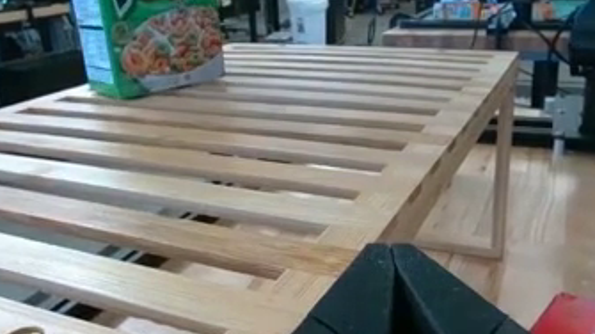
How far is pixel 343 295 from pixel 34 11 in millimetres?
3322

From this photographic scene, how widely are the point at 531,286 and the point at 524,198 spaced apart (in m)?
0.173

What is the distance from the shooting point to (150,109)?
0.307 meters

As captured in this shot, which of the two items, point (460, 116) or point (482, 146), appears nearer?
point (460, 116)

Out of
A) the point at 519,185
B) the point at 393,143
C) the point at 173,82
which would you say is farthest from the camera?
the point at 519,185

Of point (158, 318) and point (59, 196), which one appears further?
point (59, 196)

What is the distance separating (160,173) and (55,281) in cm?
8.1

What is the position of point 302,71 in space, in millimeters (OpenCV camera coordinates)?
(4, -63, 385)

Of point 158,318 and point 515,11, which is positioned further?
point 515,11

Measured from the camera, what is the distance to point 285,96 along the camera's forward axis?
1.053 ft

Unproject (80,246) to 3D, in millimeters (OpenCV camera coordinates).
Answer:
(-64, 23, 175)

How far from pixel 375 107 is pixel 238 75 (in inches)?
5.04

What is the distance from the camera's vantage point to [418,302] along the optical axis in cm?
7.9

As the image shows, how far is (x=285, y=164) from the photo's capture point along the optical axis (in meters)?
0.218

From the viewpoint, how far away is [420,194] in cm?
19.2

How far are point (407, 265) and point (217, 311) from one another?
0.166 ft

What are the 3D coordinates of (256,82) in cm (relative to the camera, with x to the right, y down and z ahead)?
(-2.4, -5.2, 35.9)

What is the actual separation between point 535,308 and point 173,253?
0.324 m

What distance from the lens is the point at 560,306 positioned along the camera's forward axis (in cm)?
19.6

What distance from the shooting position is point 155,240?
0.530 ft

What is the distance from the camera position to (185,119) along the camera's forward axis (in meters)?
0.279

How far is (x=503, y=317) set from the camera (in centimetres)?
7.3

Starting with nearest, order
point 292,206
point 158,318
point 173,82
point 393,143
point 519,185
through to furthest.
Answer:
point 158,318 < point 292,206 < point 393,143 < point 173,82 < point 519,185
